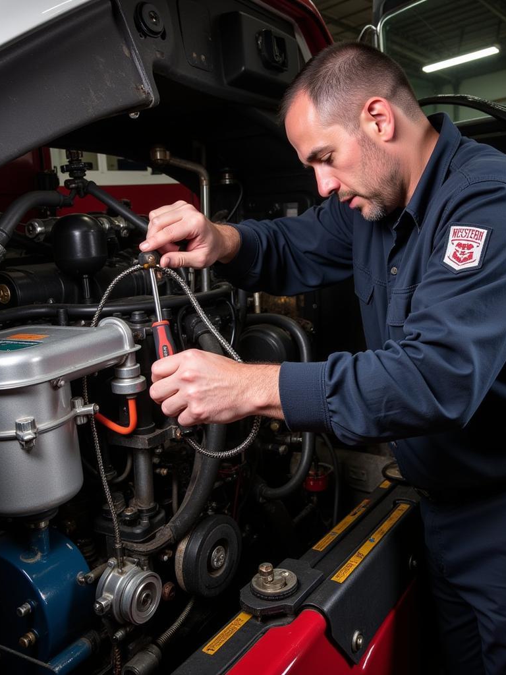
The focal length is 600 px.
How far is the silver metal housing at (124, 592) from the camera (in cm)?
113.7
